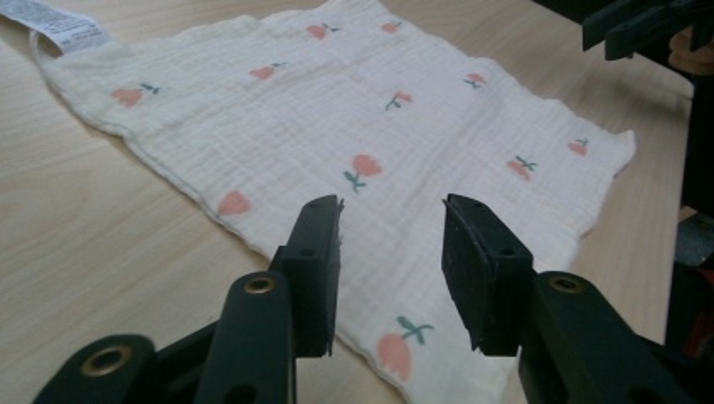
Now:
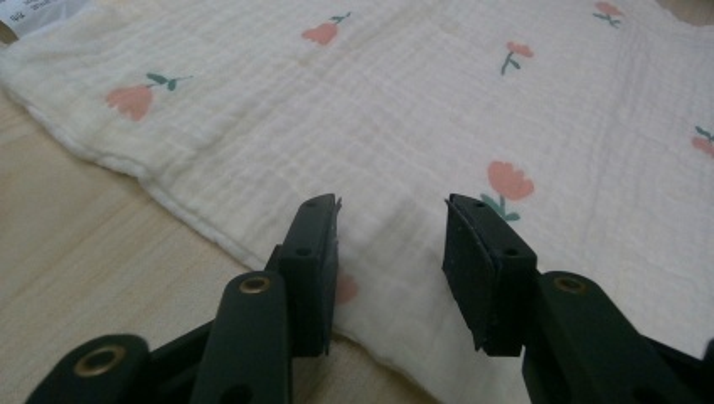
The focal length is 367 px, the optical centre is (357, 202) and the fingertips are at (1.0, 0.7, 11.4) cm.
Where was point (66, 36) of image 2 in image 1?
[93, 57]
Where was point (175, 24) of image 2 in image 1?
[166, 58]
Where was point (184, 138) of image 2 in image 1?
[157, 119]
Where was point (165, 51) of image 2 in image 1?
[156, 72]
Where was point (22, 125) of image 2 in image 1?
[58, 105]
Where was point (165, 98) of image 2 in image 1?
[150, 98]
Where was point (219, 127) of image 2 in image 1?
[182, 116]
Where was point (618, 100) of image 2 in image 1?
[461, 131]
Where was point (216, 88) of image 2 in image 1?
[184, 96]
